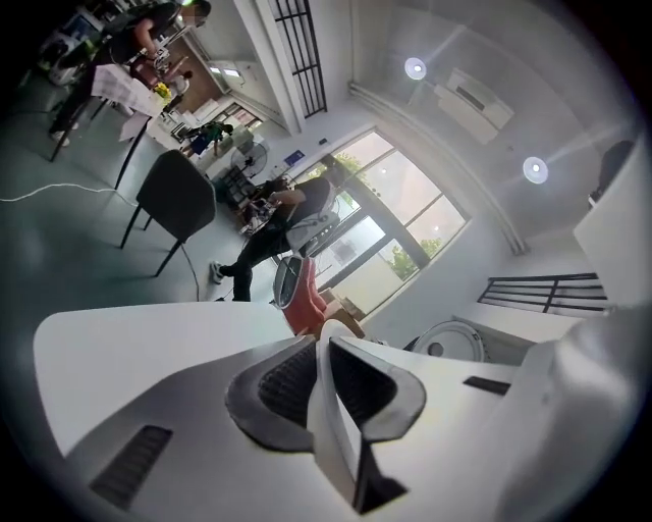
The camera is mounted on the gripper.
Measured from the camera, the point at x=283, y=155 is 353.9 cm away.
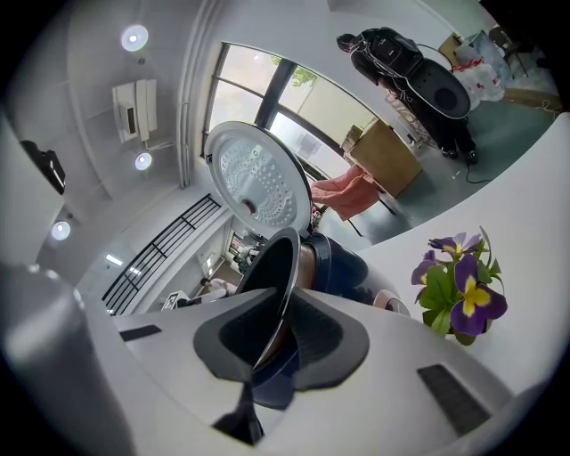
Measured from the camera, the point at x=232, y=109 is 291.9 cm away.
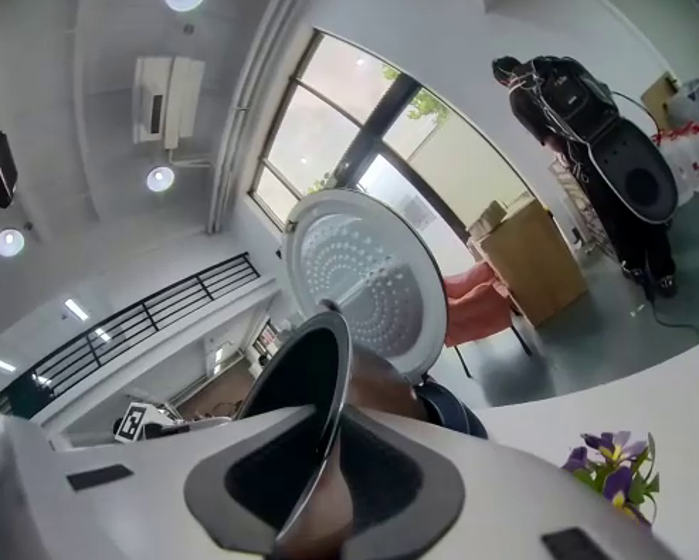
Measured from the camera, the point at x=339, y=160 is 346.8 cm away.
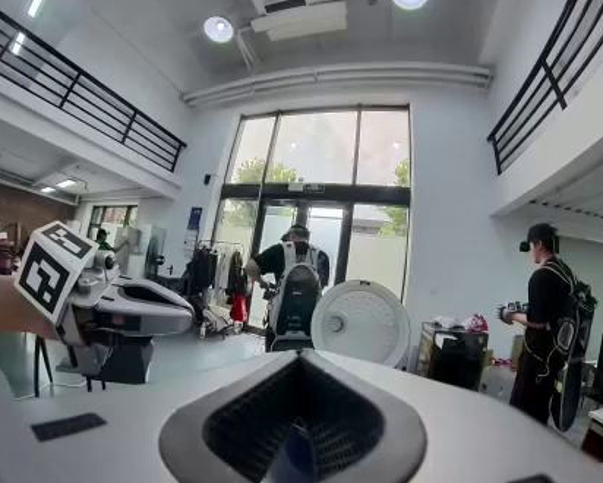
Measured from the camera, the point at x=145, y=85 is 355.1 cm away.
